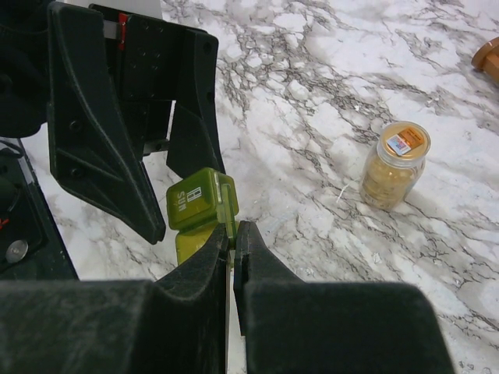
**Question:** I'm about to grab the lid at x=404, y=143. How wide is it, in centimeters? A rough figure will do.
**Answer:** 4 centimeters.

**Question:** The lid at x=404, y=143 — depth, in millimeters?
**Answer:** 250 millimeters.

